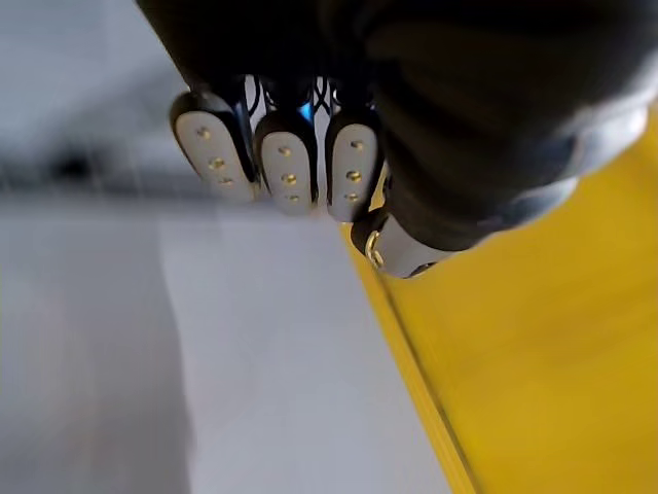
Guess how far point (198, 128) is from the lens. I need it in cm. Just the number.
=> 7.5
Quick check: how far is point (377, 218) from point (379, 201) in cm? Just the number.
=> 1.2
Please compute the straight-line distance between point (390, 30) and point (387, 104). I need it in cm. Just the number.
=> 1.2
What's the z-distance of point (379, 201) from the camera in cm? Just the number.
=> 10.5
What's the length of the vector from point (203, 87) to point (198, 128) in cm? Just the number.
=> 1.1
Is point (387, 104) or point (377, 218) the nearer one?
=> point (387, 104)
